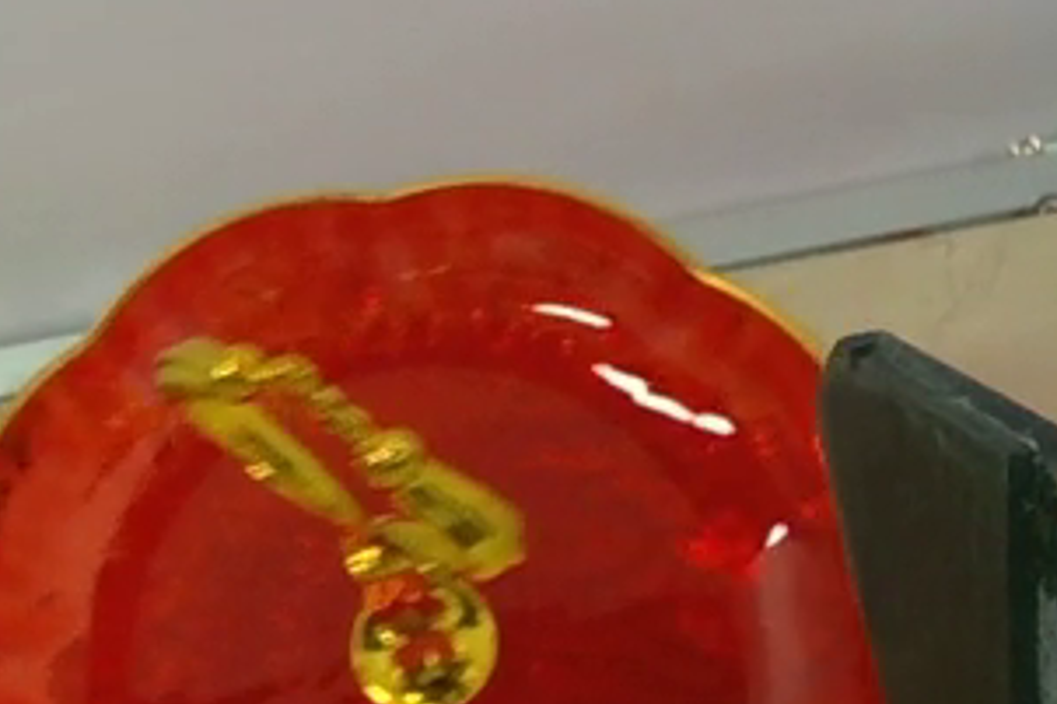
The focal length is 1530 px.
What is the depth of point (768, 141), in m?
0.53
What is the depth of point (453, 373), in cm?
25.4
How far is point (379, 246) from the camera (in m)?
0.26
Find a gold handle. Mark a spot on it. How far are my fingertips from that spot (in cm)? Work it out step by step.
Where the fingertips would meet: pixel (379, 363), depth ~ 15.0 cm
Gold handle: pixel (435, 551), depth ~ 24.6 cm
Forward = object depth - fingertip depth = 24.6 - 15.0 = 9.6 cm
Right of the fingertips ~ 0.8 cm
Down from the fingertips ~ 4.0 cm
Straight-line distance = sqrt(forward**2 + right**2 + down**2) = sqrt(9.6**2 + 0.8**2 + 4.0**2) = 10.4 cm
